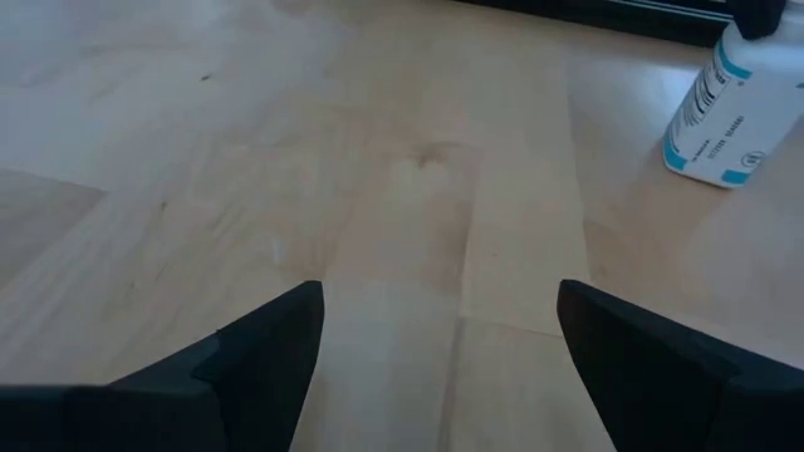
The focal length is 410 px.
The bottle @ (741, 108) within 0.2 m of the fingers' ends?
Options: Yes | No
Yes
